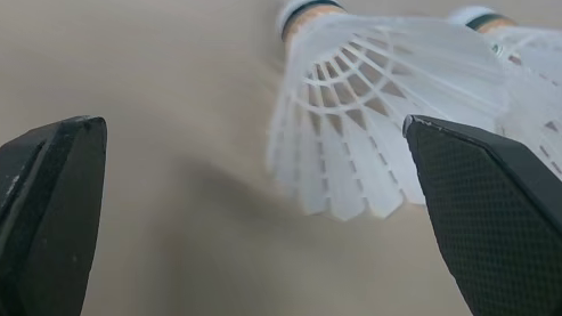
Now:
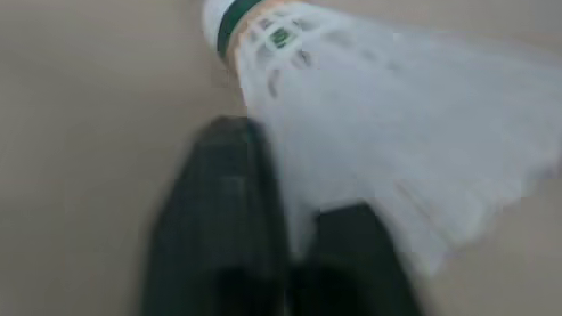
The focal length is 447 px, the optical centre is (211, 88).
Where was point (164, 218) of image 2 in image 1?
on the gripper
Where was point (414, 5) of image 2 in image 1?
out of view
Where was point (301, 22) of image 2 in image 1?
moved
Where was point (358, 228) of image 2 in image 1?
on the gripper
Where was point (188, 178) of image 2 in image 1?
on the gripper
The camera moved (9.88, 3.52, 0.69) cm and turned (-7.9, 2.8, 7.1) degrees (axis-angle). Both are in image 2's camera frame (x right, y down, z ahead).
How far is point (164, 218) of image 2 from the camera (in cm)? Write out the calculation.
Match in image 1: it moves with the camera, so can't triangulate
Depth by eye ~ 6.8 cm
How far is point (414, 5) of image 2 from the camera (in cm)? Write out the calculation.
Match in image 1: out of view, so can't triangulate
Depth by eye ~ 15.1 cm
